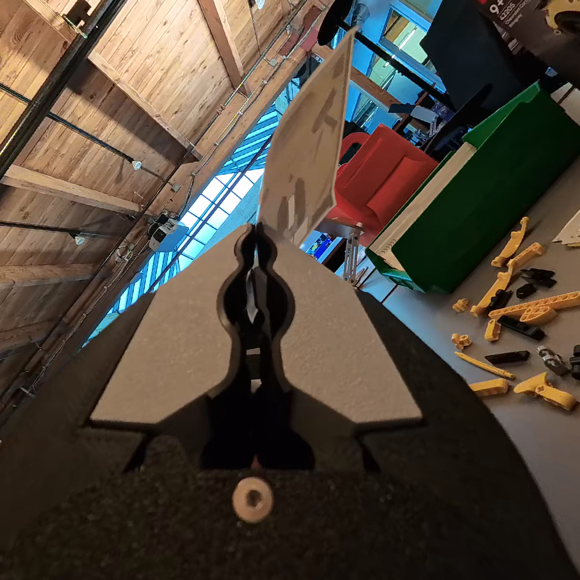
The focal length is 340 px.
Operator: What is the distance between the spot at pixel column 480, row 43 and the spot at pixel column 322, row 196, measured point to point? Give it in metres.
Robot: About 1.31 m, straight-line.
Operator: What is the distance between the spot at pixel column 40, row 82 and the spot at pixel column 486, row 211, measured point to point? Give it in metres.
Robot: About 3.52 m, straight-line.
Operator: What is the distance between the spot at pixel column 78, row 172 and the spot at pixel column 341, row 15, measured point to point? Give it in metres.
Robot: About 3.15 m, straight-line.
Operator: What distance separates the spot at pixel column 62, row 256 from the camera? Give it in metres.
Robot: It's roughly 4.48 m from the lens.
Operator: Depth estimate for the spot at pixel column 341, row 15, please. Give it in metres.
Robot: 2.58 m.
